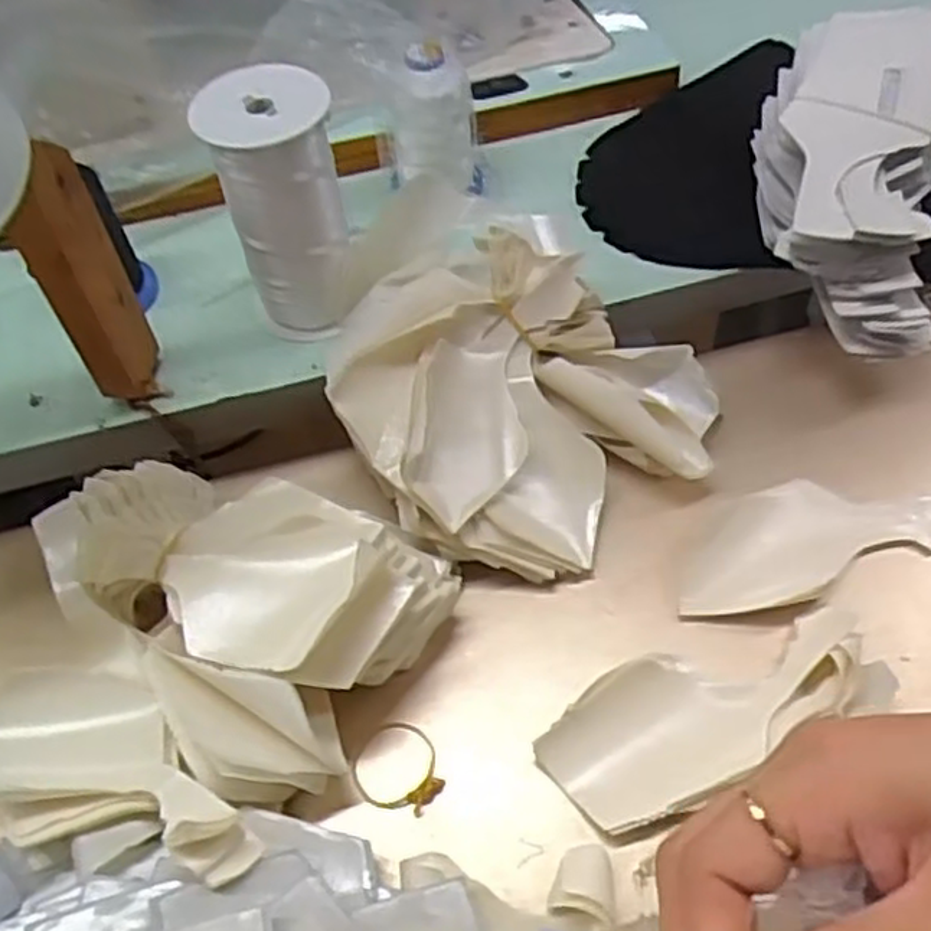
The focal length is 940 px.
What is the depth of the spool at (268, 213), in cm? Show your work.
Endpoints: (262, 63), (298, 337)
Real span ≈ 17.7 cm
Span in the image = √((298 - 262)² + (337 - 63)²) = 276 px
Depth = focal length · real span / span in the image = 940 · 17.7 / 276 = 60.3 cm
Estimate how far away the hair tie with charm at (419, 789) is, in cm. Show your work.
Endpoints: (427, 735), (366, 802)
Real span ≈ 4.8 cm
Span in the image = √((427 - 366)² + (802 - 735)²) = 91 px
Depth = focal length · real span / span in the image = 940 · 4.8 / 91 = 49.6 cm
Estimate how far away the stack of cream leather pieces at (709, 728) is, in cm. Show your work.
Endpoints: (549, 778), (855, 623)
Real span ≈ 18.1 cm
Span in the image = √((855 - 549)² + (778 - 623)²) = 343 px
Depth = focal length · real span / span in the image = 940 · 18.1 / 343 = 49.6 cm
